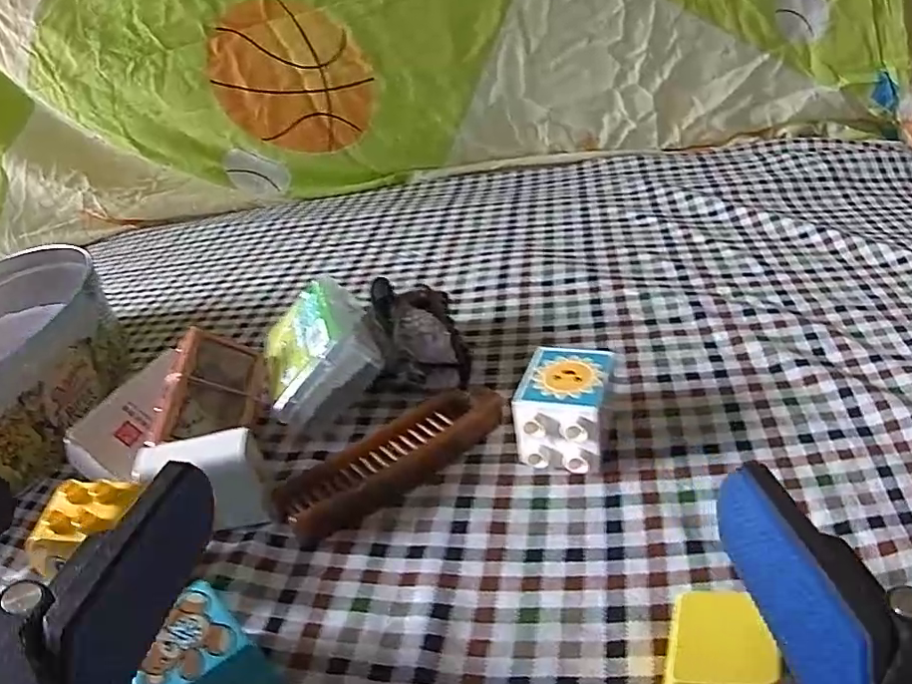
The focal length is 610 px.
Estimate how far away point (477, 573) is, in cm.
18.9
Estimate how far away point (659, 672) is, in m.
0.143
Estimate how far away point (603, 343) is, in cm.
30.2
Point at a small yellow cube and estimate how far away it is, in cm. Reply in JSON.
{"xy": [717, 657], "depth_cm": 12.2}
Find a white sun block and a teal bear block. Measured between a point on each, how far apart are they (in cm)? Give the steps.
White sun block: pixel (562, 403), depth ≈ 21.7 cm
Teal bear block: pixel (198, 667), depth ≈ 13.1 cm
Offset in the image plane ≈ 12.3 cm
Depth offset = 21.7 − 13.1 = 8.6 cm
Distance = √(offset in the image plane² + depth offset²) = √(12.3² + 8.6²) = 15.0 cm
